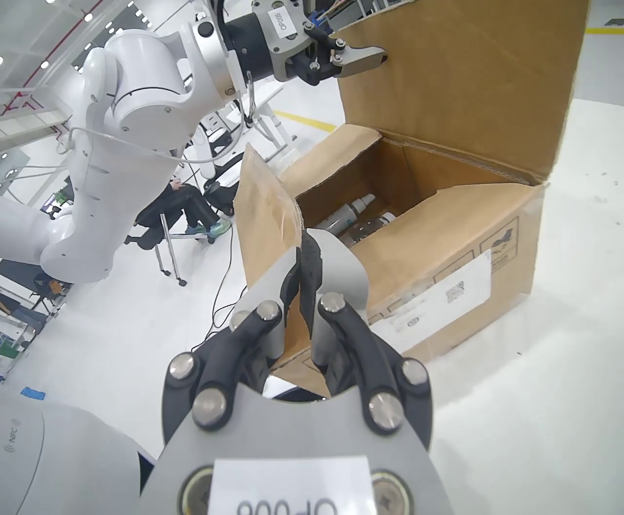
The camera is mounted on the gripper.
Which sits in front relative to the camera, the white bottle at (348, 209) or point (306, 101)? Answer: the white bottle at (348, 209)
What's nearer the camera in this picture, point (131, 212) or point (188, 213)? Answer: point (131, 212)
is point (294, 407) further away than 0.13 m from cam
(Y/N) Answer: N
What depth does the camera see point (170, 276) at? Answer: 2.328 m
